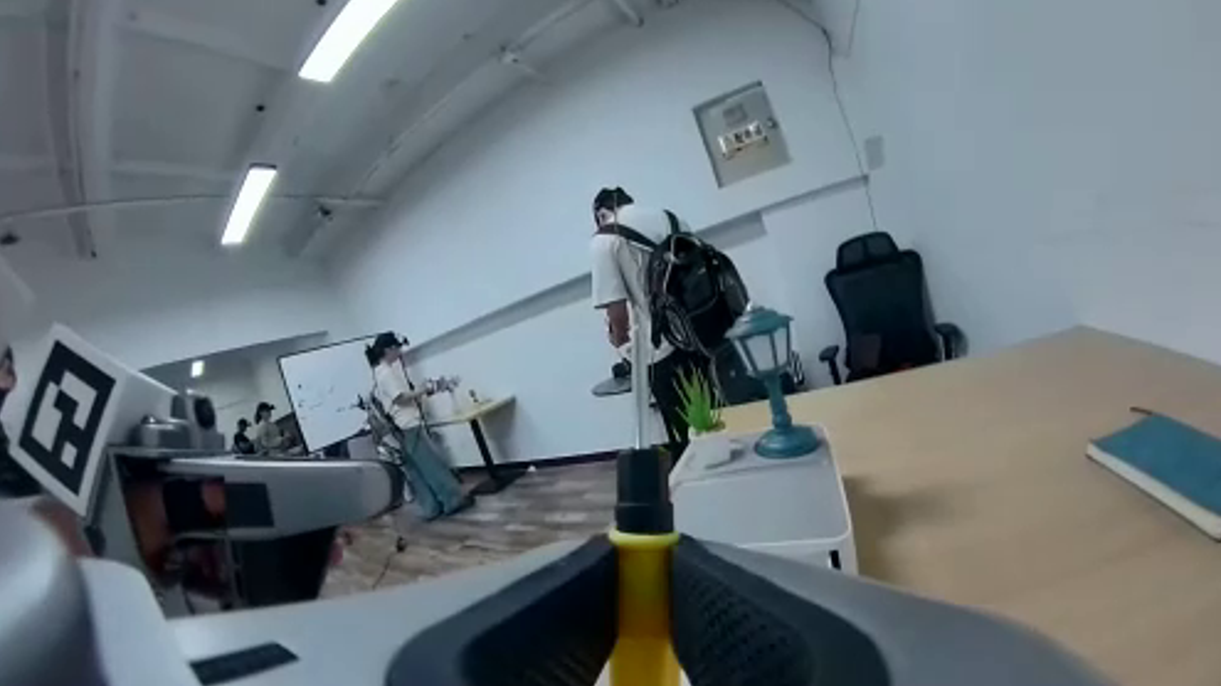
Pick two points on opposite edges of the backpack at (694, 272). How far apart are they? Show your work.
Real size ≈ 30.1 cm
Opposite edges: (648, 294), (726, 258)
Apparent size = √((726 - 648)² + (294 - 258)²) = 86 px
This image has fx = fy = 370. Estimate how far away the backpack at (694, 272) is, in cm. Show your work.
Depth = focal length · real size / apparent size = 370 · 30.1 / 86 = 129.5 cm
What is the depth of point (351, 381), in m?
3.013
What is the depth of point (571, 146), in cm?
241.9
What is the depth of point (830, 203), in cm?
190.1
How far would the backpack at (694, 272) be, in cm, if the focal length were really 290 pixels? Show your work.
Depth = focal length · real size / apparent size = 290 · 30.1 / 86 = 101.5 cm
